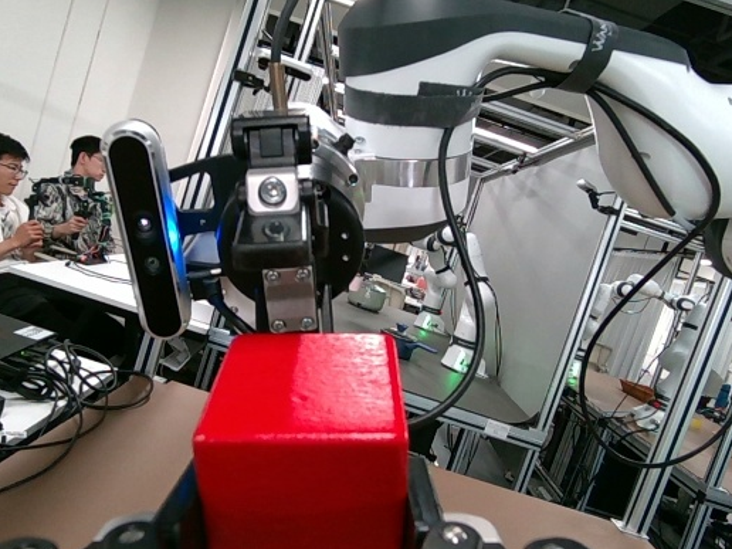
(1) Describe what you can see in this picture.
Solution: A glossy red block is held in the gripper in front of a white robot arm with a camera on it, in a lab with more robot arms, metal frames, cables and two people seated at a table on the left.
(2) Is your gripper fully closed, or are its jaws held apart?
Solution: Its jaws are held apart, partly open around an object.
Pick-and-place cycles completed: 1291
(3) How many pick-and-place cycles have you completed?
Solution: 1291 cycles.
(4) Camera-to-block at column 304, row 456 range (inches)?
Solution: 4.8 inches
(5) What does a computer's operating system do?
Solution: It manages the computer's hardware and lets other programs run on it.
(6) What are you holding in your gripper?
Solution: A red block.
